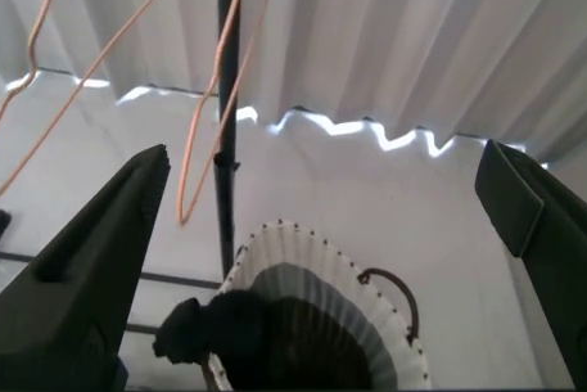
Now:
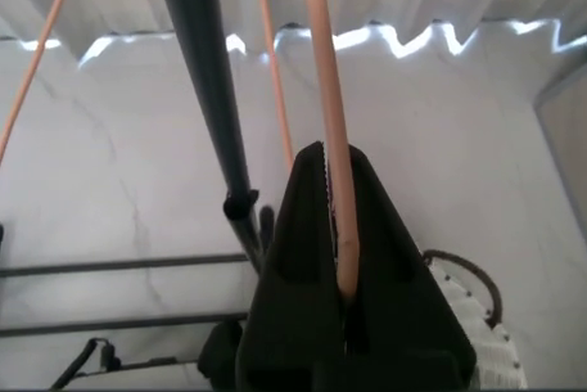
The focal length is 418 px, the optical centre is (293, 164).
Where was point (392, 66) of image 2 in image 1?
[378, 155]
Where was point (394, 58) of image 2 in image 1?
[381, 150]
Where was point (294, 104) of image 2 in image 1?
[288, 169]
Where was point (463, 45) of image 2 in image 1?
[440, 150]
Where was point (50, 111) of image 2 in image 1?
[83, 133]
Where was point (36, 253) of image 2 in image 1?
[33, 246]
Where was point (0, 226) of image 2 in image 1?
[9, 216]
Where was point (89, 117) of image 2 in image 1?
[113, 145]
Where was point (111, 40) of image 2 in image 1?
[148, 90]
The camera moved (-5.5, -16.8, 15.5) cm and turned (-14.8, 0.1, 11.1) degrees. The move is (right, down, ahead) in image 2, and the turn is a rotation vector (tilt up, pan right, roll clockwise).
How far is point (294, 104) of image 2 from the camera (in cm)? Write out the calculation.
In image 1: (288, 169)
Lens distortion: small
Without the rotation = (288, 169) rotated by (14.8, -0.1, -11.1) degrees = (277, 61)
Shift in y = 61 - 104 = -43 px
Pixels from centre = 61 - 164 = -103 px
Depth = (focal length * move down - pixels from centre * move ahead) / shift = (418 * (-16.8) - (-103) * 15.5) / (-43) = (-7022.4 - (-1596.5)) / (-43) = -5425.9 / (-43) = 126.2 cm
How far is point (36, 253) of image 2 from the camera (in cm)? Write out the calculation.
In image 1: (33, 246)
Lens distortion: small
Without the rotation = (33, 246) rotated by (14.8, -0.1, -11.1) degrees = (50, 185)
Shift in y = 185 - 253 = -68 px
Pixels from centre = 185 - 164 = 21 px
Depth = (focal length * move down - pixels from centre * move ahead) / shift = (418 * (-16.8) - 21 * 15.5) / (-68) = (-7022.4 - 325.5) / (-68) = -7347.9 / (-68) = 108.1 cm
